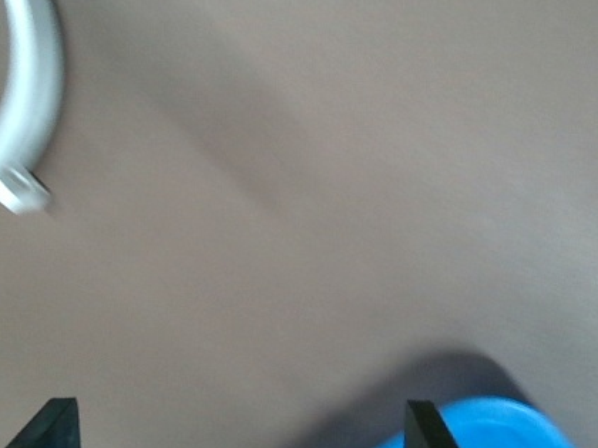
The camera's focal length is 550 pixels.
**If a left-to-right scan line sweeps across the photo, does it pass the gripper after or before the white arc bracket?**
After.

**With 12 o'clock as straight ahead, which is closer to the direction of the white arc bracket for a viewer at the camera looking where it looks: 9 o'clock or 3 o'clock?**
9 o'clock.

